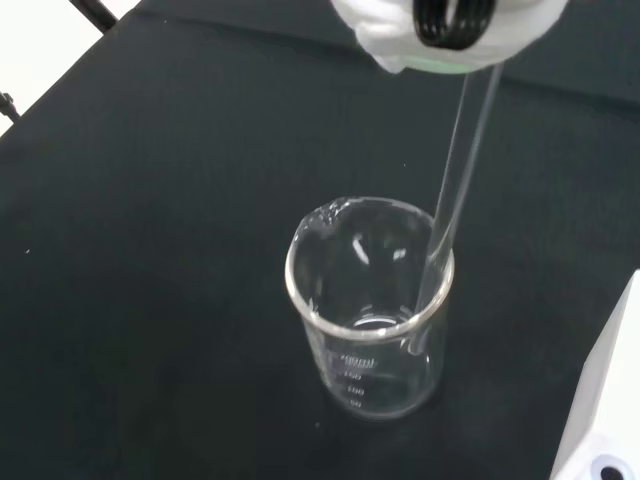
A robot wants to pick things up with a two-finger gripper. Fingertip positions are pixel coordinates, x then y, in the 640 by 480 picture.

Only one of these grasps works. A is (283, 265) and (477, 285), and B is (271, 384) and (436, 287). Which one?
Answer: A

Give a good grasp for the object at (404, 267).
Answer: [[272, 306], [477, 285]]

